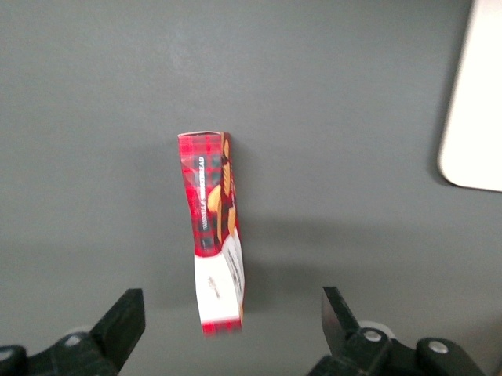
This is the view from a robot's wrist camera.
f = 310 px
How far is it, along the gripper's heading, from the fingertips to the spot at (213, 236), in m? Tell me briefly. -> 0.147 m forward.
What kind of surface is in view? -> A plain grey surface
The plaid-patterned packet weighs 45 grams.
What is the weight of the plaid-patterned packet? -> It weighs 45 grams.
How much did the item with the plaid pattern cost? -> I can't tell its price from the photo.
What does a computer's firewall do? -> It monitors network traffic and blocks connections that its rules don't allow.
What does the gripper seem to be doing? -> Approaching an item to pick up
